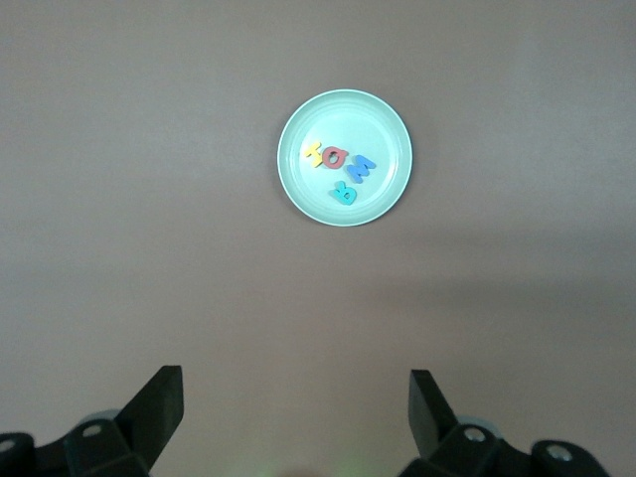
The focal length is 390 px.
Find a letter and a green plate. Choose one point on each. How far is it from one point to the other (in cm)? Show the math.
Letter: pixel (356, 171), depth ≈ 58.7 cm
Green plate: pixel (343, 186), depth ≈ 59.4 cm
Difference in the image plane ≈ 2.9 cm
Depth difference = 59.4 - 58.7 = 0.7 cm
Total distance = √(difference in the image plane² + depth difference²) = √(2.9² + 0.7²) = 3.0 cm
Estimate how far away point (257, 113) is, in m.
0.590
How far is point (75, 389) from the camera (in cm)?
67.8
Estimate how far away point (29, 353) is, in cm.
67.0
